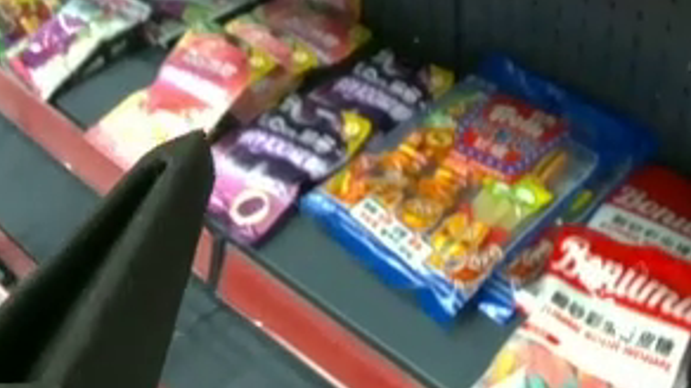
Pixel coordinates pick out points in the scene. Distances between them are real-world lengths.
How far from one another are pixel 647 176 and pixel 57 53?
57.8 centimetres

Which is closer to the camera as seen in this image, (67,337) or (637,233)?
(67,337)

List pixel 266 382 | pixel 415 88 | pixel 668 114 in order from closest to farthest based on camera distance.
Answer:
pixel 668 114
pixel 415 88
pixel 266 382

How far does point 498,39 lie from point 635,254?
26.5cm

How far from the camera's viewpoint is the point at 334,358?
1.858ft

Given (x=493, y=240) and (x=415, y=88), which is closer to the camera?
(x=493, y=240)

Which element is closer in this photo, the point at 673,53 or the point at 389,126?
the point at 673,53

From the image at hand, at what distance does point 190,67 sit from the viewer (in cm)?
74.9

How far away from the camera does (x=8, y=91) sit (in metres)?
0.835

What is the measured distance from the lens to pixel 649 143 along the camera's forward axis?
2.043ft

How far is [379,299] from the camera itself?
57.0 centimetres

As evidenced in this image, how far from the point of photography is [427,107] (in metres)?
0.667

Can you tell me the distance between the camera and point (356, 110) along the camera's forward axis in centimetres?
70.2

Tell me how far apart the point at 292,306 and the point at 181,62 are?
29.0 cm

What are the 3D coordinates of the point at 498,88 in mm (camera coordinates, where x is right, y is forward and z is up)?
(134, 669, 91)

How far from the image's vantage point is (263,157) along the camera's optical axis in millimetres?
673

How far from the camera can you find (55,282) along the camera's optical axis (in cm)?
9.7

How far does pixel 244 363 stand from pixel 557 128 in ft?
1.901

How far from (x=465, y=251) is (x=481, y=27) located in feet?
0.823

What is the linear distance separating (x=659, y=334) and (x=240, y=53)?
0.456 meters

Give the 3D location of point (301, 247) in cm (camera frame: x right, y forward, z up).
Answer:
(-3.1, 61.5, -4.1)

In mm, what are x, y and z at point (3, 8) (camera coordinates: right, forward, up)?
(-359, 891, 199)

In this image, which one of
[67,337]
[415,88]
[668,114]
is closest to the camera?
[67,337]
